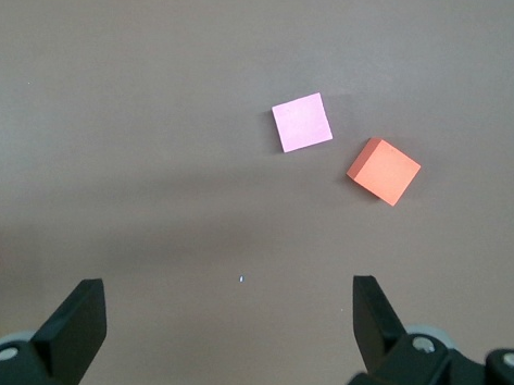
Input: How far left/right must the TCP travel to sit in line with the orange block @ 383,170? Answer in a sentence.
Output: To be in line with the orange block @ 383,170, the fingertips should slide 0.171 m right.
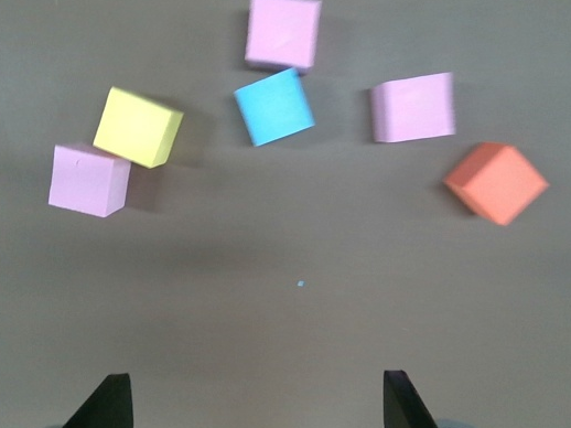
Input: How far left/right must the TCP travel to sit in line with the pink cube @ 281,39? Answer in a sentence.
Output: To be in line with the pink cube @ 281,39, the fingertips should slide 0.009 m right.
